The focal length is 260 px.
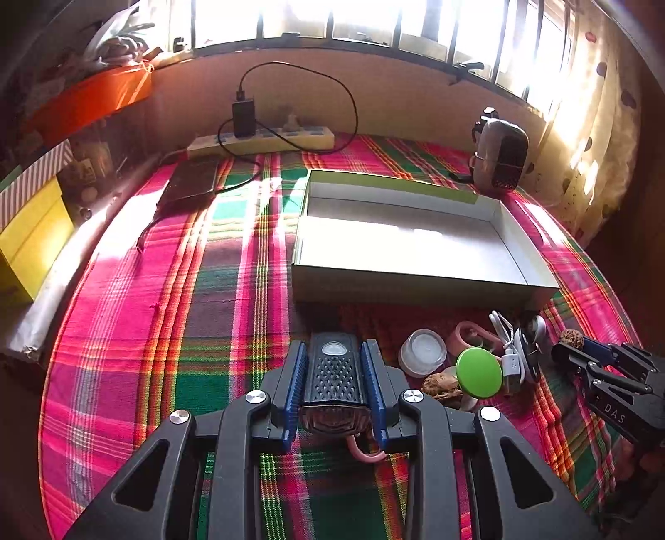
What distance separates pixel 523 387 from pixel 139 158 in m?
0.675

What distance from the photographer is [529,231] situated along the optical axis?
11.93 inches

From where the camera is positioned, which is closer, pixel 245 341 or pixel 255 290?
pixel 245 341

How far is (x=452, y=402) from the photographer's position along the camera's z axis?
113 mm

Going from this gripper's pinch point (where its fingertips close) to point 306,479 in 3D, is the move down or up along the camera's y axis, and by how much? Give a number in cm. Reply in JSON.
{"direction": "down", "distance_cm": 6.9}

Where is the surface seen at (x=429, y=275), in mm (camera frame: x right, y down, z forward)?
(64, -5, 160)

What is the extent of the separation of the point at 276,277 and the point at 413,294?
0.342 ft

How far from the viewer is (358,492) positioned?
0.334 feet

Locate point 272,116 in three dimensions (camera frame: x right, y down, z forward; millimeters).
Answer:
(-125, -346, 442)

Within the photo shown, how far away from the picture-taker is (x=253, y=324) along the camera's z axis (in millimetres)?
168

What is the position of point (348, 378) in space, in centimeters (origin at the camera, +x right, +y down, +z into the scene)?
(0.7, 4.0, 10.2)

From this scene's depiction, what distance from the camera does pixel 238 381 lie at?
140 millimetres

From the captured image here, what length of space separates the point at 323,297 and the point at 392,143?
17.55 inches

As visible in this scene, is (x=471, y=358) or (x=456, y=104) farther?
(x=456, y=104)

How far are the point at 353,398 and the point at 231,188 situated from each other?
28.9cm

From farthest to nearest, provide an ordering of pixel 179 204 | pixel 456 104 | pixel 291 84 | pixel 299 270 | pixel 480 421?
1. pixel 456 104
2. pixel 291 84
3. pixel 179 204
4. pixel 299 270
5. pixel 480 421

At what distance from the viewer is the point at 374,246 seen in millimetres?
229

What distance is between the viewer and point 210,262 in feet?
0.668

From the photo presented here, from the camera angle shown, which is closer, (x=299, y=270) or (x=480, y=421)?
(x=480, y=421)

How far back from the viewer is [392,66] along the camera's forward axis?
385mm

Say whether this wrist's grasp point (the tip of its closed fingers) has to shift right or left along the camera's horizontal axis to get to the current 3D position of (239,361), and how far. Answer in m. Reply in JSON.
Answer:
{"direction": "left", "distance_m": 0.058}

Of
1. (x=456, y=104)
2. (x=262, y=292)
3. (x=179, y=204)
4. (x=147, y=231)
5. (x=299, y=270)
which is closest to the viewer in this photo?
(x=299, y=270)

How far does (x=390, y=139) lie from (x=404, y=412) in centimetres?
56.5

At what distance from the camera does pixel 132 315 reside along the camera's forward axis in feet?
0.517

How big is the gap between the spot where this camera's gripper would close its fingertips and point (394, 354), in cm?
5.2

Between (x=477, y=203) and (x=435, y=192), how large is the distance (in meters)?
0.061

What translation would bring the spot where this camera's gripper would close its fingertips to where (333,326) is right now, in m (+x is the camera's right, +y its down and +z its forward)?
(0.001, -0.005, 0.042)
